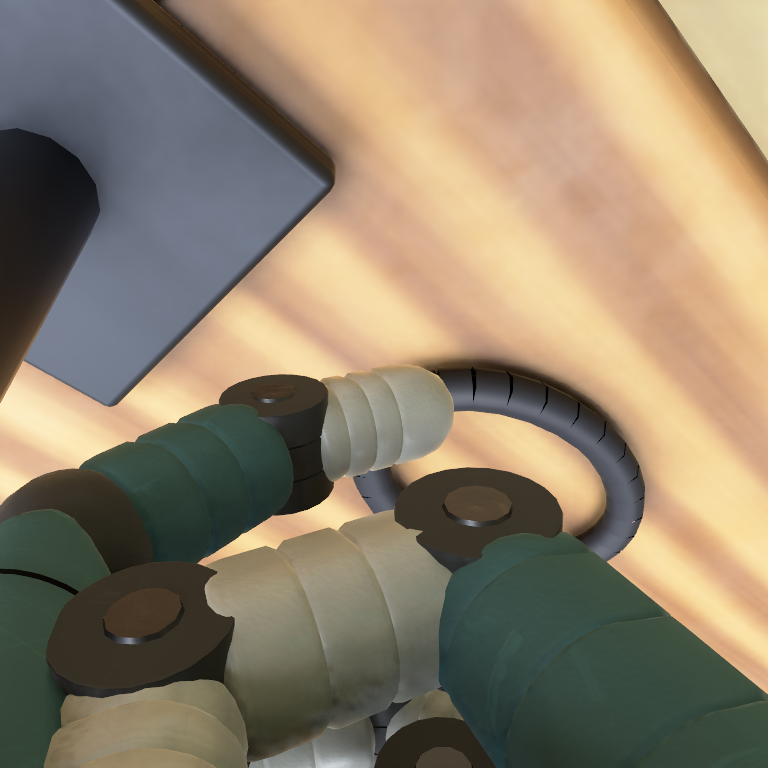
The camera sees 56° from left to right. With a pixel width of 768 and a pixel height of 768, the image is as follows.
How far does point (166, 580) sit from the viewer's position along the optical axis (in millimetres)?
67

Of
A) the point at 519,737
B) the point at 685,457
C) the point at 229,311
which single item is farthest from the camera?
the point at 685,457

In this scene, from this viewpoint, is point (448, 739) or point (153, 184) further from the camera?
point (153, 184)

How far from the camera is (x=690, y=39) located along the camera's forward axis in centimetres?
100.1

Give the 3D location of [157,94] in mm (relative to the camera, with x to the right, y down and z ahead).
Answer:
(-57, -73, 182)

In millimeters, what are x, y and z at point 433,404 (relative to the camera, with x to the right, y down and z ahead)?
(8, 3, 112)

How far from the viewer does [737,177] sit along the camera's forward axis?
0.721 ft

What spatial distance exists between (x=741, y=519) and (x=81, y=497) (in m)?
0.32

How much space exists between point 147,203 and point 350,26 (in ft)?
0.24

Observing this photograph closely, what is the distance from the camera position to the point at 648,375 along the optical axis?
0.888 feet

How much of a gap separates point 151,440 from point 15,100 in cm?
13.4

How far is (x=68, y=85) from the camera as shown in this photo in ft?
0.59

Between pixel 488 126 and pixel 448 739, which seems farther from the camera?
pixel 488 126

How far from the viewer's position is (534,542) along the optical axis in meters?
0.07

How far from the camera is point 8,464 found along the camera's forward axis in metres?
0.29

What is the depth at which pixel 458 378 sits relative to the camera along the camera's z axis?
10.03 inches

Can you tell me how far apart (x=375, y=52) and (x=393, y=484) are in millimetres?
163

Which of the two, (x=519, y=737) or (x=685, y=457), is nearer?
(x=519, y=737)

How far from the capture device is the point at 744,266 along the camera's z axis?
0.24 m

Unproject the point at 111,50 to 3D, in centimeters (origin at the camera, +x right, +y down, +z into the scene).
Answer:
(-6.6, -8.1, 17.4)

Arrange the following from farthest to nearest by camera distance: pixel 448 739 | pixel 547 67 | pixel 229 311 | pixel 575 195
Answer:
1. pixel 229 311
2. pixel 575 195
3. pixel 547 67
4. pixel 448 739

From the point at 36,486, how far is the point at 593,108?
180mm

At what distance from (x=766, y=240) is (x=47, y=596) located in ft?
0.78
